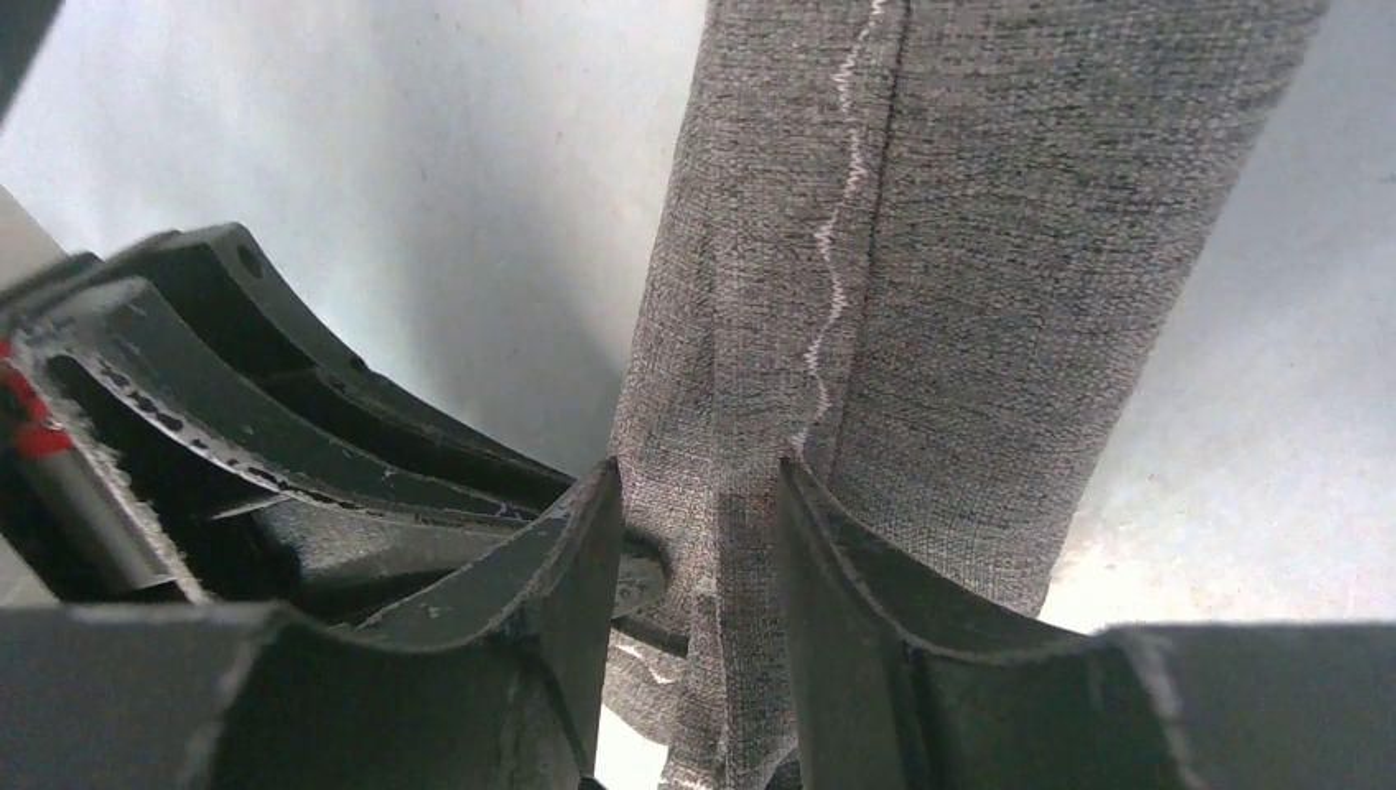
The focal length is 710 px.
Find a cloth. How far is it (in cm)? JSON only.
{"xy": [957, 163], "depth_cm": 10.2}
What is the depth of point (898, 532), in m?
0.136
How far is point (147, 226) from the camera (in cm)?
24.3
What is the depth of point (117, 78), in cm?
21.9
